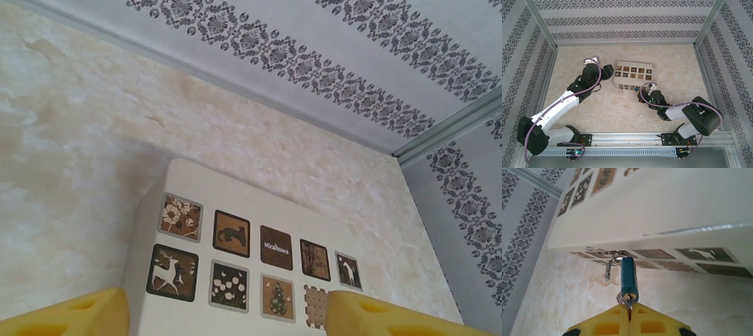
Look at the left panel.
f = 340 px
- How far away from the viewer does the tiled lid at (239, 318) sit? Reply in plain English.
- It's 26.9 centimetres away.
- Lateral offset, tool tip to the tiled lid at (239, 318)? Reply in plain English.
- 1.0 centimetres to the right, approximately.
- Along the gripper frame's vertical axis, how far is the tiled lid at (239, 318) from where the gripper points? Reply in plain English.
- Target offset 14.4 centimetres down.
